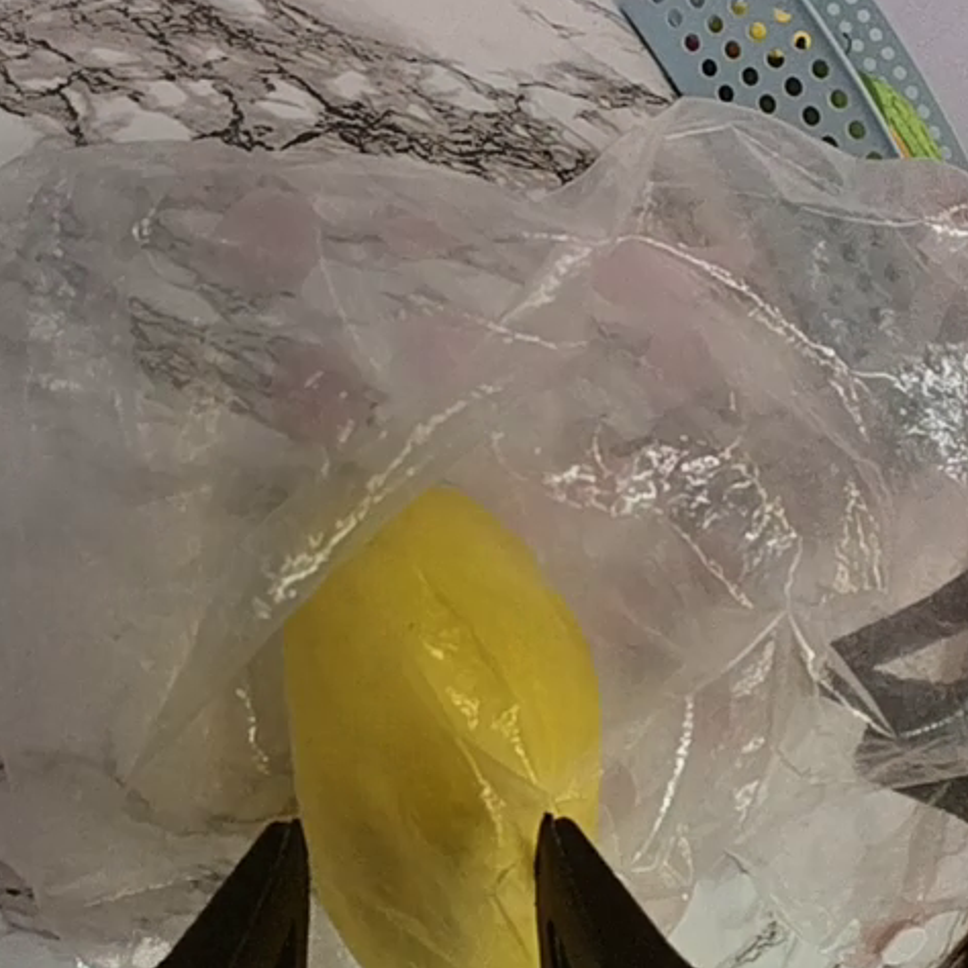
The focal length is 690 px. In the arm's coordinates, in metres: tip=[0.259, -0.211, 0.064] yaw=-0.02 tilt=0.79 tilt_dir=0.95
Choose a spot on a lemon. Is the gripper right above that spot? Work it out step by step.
Lemon: at (440, 679)
Where the gripper would land: (415, 849)
Offset right in the image ≈ 0.005 m
Offset up in the image ≈ 0.026 m
Image right, in the arm's axes = (cos(yaw), sin(yaw)) = (cos(-0.02), sin(-0.02)) = (1.000, -0.020)
Image up, in the arm's axes = (-sin(yaw), cos(yaw)) = (0.020, 1.000)
Move = offset right × image right + offset up × image up = 0.005 × (1.000, -0.020) + 0.026 × (0.020, 1.000) = (0.006, 0.026) m
Target = tip + move = (0.259, -0.211) + (0.006, 0.026) = (0.265, -0.185) m
Length of the move = √(0.006² + 0.026²) = 0.027 m
Lined up (within 0.02 m)? 0.027 ≥ 0.02, so no
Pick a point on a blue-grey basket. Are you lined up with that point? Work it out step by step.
Blue-grey basket: at (785, 52)
Where the gripper would land: (415, 849)
Offset right in the image ≈ 0.176 m
Offset up in the image ≈ 0.257 m
Image right, in the arm's axes = (cos(yaw), sin(yaw)) = (cos(-0.02), sin(-0.02)) = (1.000, -0.020)
Image up, in the arm's axes = (-sin(yaw), cos(yaw)) = (0.020, 1.000)
Move = offset right × image right + offset up × image up = 0.176 × (1.000, -0.020) + 0.257 × (0.020, 1.000) = (0.181, 0.253) m
Target = tip + move = (0.259, -0.211) + (0.181, 0.253) = (0.440, 0.042) m
Length of the move = √(0.181² + 0.253²) = 0.311 m
Lined up (within 0.02 m)? 0.311 ≥ 0.02, so no
